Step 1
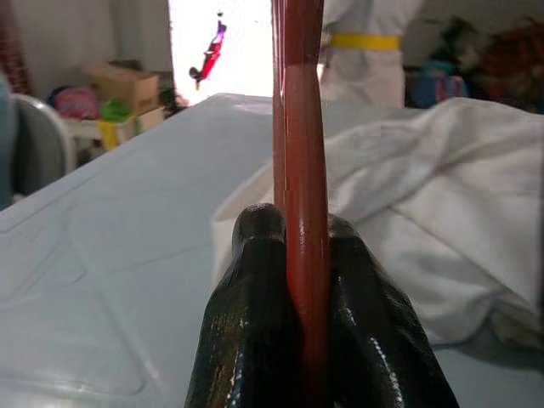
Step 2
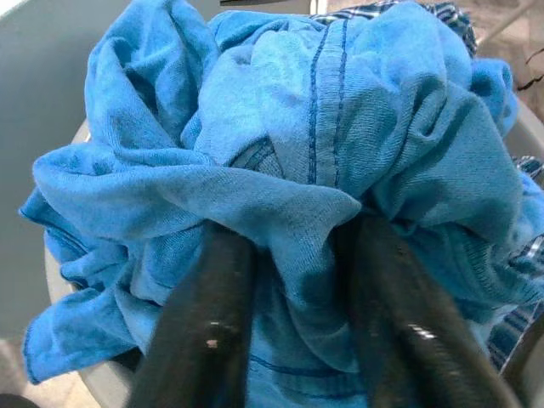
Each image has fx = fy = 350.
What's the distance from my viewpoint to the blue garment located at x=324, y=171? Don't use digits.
nine centimetres

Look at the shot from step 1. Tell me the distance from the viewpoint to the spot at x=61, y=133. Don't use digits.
sixty-five centimetres

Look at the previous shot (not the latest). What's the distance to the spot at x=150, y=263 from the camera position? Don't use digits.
twenty-four centimetres

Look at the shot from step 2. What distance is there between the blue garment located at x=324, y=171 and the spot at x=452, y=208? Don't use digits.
three centimetres

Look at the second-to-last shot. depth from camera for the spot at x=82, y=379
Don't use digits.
sixteen centimetres

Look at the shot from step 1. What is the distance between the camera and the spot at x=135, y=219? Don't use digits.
twenty-nine centimetres

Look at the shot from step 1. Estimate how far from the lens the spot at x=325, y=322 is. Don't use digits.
six centimetres

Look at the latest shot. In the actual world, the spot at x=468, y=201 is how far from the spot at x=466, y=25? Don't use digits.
nineteen centimetres

